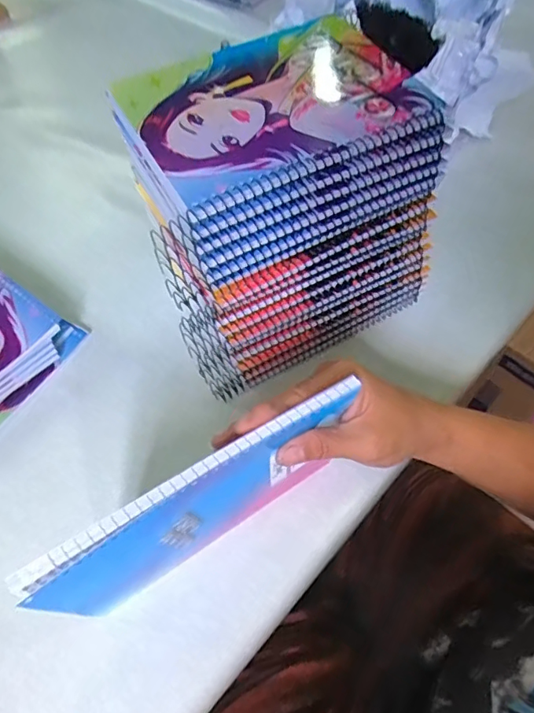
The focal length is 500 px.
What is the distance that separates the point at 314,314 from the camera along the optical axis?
41.2 cm

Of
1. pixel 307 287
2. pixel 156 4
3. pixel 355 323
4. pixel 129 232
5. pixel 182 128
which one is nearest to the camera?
pixel 182 128

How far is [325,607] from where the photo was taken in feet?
1.653

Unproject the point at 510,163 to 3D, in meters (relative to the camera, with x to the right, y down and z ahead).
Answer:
(0.284, -0.225, 0.583)

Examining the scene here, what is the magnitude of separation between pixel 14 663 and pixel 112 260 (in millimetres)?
343

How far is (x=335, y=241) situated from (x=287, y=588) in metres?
0.254

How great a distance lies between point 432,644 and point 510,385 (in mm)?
627

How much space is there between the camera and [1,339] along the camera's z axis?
0.422m

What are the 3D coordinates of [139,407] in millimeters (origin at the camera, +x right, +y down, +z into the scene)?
(-109, 43, 427)

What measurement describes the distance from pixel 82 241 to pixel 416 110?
13.55 inches

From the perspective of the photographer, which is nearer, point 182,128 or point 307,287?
point 182,128

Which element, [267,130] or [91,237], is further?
[91,237]

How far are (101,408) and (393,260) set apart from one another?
0.277 metres

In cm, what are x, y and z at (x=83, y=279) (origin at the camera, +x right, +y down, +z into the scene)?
(-18.2, -7.6, 49.9)

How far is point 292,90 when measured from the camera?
356 mm

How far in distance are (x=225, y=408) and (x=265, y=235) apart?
158 millimetres

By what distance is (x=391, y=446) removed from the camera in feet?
0.985

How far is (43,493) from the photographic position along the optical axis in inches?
15.41

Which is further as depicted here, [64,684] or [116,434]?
[116,434]

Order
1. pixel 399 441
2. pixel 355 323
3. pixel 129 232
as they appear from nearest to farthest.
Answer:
pixel 399 441, pixel 355 323, pixel 129 232

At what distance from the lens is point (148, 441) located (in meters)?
0.412

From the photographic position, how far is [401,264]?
0.425m

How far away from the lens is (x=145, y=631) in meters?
0.338
